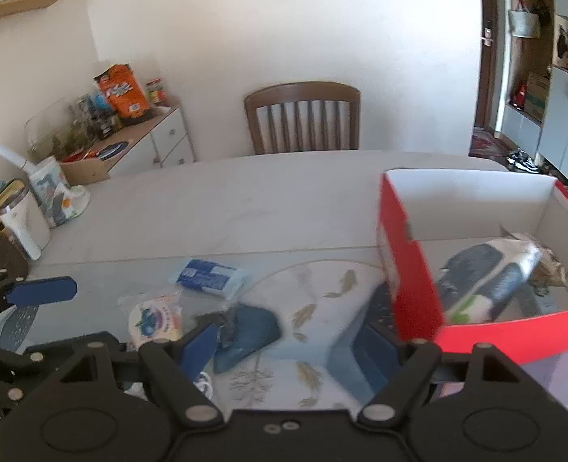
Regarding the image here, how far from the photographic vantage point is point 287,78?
110.1 cm

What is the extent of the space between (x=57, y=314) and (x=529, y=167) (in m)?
2.933

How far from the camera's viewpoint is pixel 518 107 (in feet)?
6.504

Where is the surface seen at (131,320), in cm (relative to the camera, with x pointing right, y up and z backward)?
(-16.6, -9.3, -28.4)

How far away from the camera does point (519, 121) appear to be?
201.4cm

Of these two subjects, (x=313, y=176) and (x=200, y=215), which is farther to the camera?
(x=313, y=176)

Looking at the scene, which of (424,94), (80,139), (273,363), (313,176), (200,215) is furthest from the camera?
(424,94)

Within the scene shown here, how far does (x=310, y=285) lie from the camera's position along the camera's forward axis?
35.3 centimetres

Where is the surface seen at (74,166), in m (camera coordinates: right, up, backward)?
(-0.585, 0.194, -0.678)

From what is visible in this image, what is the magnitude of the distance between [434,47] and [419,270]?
1170 mm

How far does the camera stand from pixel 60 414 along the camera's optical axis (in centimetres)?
4.1

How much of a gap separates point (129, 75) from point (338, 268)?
39.56 inches

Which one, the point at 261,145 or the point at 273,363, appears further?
the point at 261,145

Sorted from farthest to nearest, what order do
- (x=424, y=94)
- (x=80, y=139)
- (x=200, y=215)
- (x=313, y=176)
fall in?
(x=424, y=94)
(x=80, y=139)
(x=313, y=176)
(x=200, y=215)

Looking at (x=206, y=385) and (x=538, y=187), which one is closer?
(x=206, y=385)

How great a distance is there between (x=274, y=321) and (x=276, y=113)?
1.038m

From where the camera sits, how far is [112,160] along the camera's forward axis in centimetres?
74.4

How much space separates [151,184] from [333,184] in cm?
39.8

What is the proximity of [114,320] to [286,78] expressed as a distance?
1081mm

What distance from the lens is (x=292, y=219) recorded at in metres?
0.455

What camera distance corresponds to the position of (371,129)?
1.211 meters

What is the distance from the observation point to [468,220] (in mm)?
354

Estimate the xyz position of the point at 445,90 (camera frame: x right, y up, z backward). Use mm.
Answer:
(679, 617, -1046)
